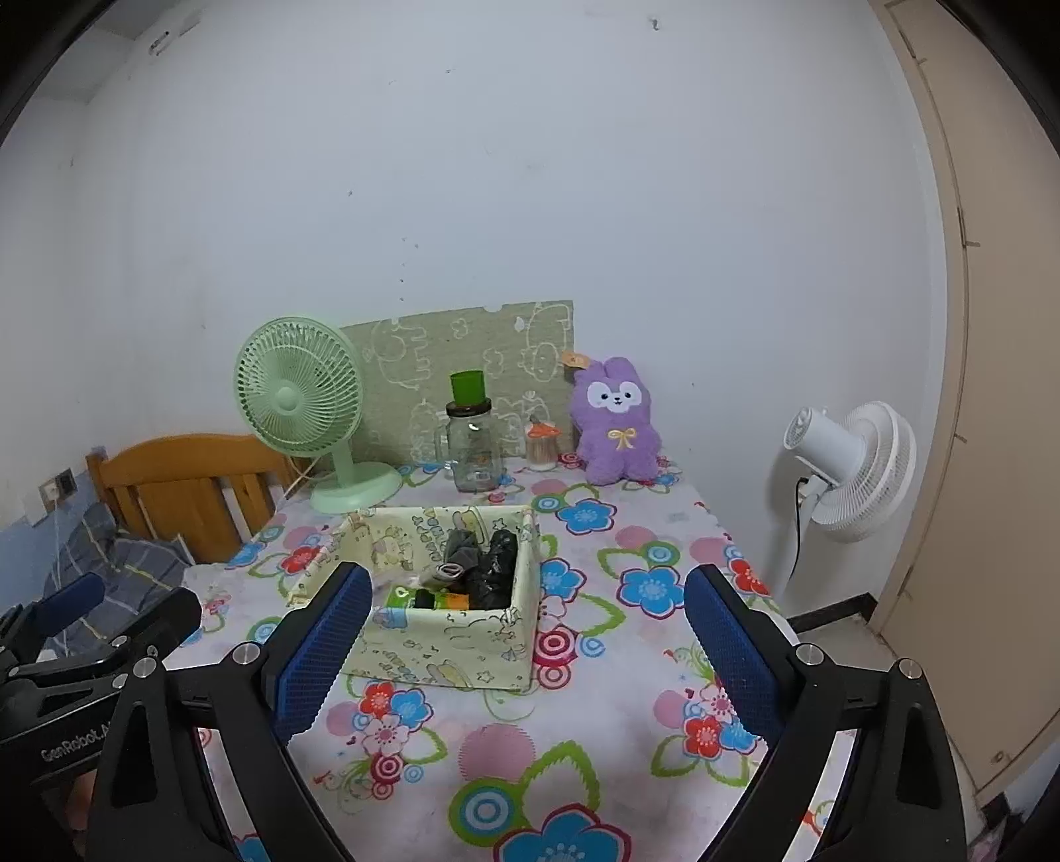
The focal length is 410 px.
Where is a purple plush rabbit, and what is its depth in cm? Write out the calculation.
Location: (616, 424)
Opposite edges: (577, 430), (651, 417)
Apparent size = √((651 - 577)² + (430 - 417)²) = 75 px
Real size ≈ 12.7 cm
Depth = focal length × real size / apparent size = 410 × 12.7 / 75 = 69.4 cm
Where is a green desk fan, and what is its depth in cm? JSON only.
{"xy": [300, 397], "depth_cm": 50.5}
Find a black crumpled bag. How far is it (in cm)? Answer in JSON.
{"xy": [494, 570], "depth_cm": 35.5}
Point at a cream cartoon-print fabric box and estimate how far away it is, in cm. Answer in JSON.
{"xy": [457, 644], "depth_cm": 28.2}
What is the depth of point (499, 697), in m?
0.299
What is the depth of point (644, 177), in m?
0.595
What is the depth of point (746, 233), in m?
0.626
